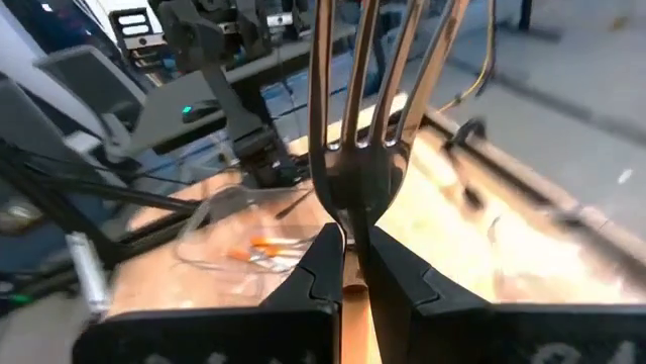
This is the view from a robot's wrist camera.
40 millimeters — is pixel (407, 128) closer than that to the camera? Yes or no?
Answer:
no
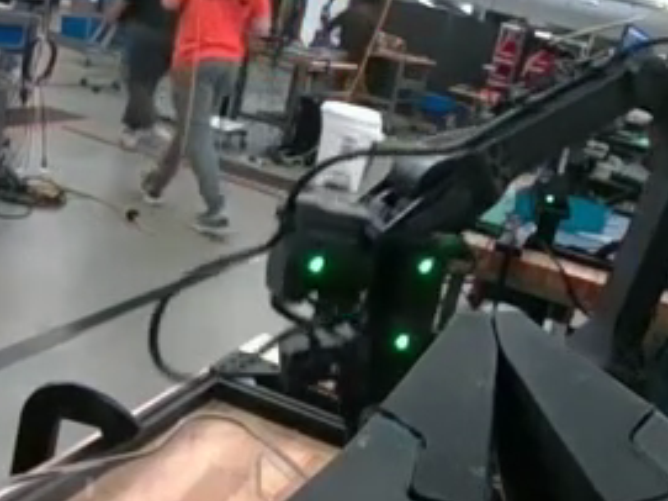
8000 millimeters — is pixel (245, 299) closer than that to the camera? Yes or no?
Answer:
yes
